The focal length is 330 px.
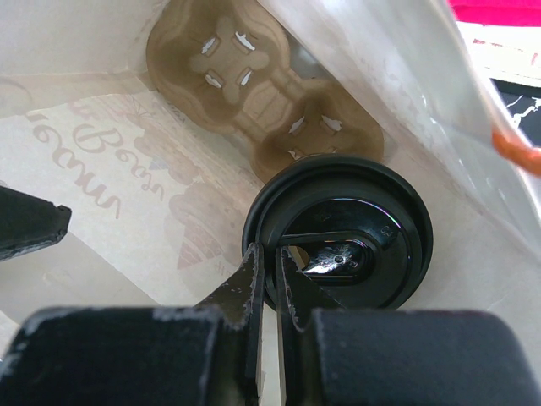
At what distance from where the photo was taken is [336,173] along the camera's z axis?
14.5 centimetres

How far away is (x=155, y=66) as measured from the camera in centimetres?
27.0

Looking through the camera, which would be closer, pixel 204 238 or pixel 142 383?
pixel 142 383

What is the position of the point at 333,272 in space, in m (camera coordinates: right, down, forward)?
(0.027, 0.030, 0.150)

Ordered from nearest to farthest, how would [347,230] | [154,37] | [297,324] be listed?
[297,324] → [347,230] → [154,37]

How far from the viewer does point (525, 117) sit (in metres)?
0.307

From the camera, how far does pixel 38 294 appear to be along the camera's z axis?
0.109 m

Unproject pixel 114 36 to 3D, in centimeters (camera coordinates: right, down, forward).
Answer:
(-10.5, -11.2, 21.6)

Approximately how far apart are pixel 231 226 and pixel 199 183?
0.120ft

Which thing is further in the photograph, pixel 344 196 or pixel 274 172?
pixel 274 172

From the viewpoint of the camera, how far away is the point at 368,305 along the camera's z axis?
0.152 m

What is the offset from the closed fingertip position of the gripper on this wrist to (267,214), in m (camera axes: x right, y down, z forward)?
(-0.001, -0.016, -0.001)

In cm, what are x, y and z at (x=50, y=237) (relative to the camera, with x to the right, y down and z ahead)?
(-6.6, 0.9, 9.7)

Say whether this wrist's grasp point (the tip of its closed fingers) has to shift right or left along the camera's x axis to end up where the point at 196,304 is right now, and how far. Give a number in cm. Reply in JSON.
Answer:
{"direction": "left", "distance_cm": 1.7}

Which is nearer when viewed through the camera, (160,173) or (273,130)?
(160,173)

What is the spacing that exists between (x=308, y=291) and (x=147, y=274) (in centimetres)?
8.6

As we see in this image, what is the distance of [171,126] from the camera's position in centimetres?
26.9

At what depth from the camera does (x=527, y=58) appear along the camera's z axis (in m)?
0.264

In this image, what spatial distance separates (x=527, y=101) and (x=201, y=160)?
0.301 m

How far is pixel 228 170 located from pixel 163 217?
12.9 centimetres

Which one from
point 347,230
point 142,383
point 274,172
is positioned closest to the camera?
point 142,383

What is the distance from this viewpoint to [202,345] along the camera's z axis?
38mm

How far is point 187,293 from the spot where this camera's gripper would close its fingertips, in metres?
0.044

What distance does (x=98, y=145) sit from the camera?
0.581ft

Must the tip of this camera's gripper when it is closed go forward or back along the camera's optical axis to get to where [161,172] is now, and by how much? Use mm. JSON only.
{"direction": "forward", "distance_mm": 51}

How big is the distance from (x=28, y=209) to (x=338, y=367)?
98 mm
